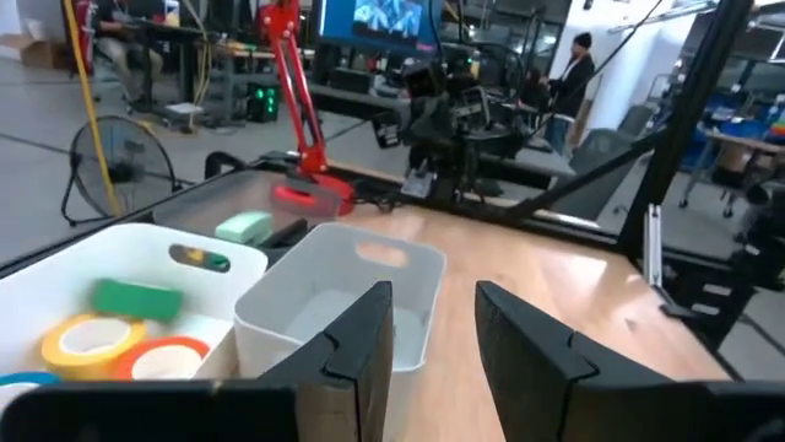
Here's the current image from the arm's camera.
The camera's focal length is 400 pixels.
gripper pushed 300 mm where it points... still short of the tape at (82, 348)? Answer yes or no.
No.
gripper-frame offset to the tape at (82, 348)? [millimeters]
230 mm to the left / 120 mm down / 132 mm forward.
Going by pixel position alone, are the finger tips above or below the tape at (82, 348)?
Above.
